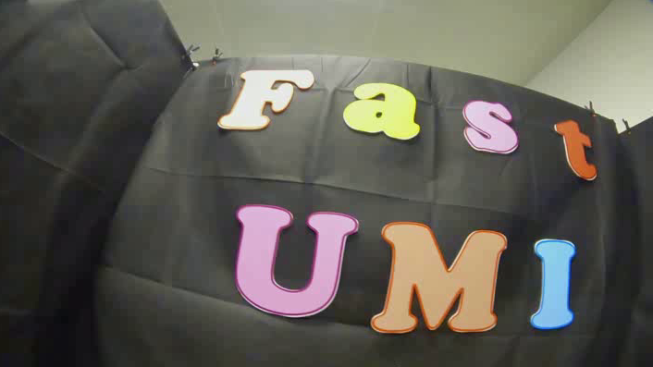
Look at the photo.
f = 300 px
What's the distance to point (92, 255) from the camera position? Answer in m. 0.593 m.
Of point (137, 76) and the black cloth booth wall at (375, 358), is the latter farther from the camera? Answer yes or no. No.
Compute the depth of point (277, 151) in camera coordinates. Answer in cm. 81.7 cm.
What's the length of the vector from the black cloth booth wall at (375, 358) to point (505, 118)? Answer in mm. 966 mm.
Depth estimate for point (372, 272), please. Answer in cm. 62.4 cm.
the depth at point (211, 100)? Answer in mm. 958 mm.
